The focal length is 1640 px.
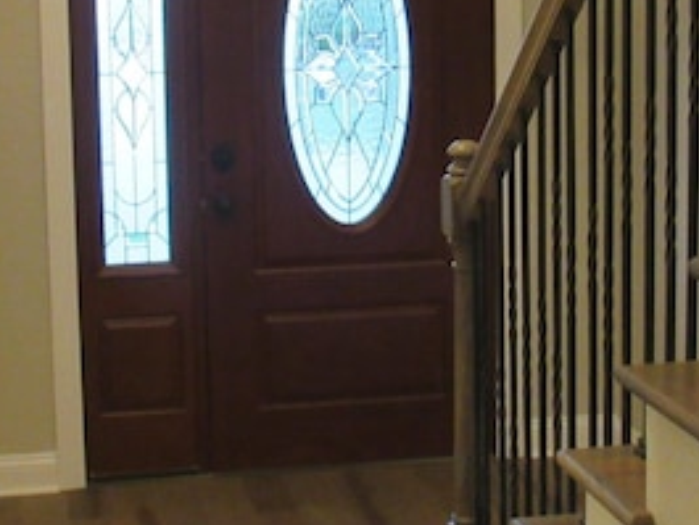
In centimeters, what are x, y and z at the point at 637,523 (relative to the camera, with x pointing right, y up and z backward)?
(38, -34, -218)

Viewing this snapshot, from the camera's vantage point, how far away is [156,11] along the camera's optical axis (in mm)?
5123

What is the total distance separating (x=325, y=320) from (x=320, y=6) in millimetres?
1020

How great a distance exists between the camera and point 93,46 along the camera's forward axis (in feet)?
16.7

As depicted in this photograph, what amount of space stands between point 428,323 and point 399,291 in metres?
0.15

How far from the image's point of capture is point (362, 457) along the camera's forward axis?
5.44 meters

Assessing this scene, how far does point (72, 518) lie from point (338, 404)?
955 mm

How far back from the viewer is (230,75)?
17.0 ft

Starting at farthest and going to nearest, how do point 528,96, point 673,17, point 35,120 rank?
point 35,120, point 528,96, point 673,17

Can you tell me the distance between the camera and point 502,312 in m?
3.16

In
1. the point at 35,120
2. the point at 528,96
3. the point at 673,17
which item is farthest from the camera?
the point at 35,120

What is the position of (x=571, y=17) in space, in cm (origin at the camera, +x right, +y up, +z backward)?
(35, 39, -258)

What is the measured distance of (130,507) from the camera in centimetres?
509

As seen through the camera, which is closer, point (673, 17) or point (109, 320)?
point (673, 17)

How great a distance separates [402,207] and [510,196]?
238 cm

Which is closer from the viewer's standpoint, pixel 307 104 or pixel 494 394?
pixel 494 394

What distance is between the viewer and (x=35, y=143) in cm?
508

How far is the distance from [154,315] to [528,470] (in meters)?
2.61

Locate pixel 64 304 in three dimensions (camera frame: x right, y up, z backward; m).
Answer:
(-0.90, -0.13, -5.19)

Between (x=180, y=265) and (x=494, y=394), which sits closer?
(x=494, y=394)

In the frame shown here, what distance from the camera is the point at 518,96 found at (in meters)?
2.77

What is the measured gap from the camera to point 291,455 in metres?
5.41

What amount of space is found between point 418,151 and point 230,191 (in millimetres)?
619
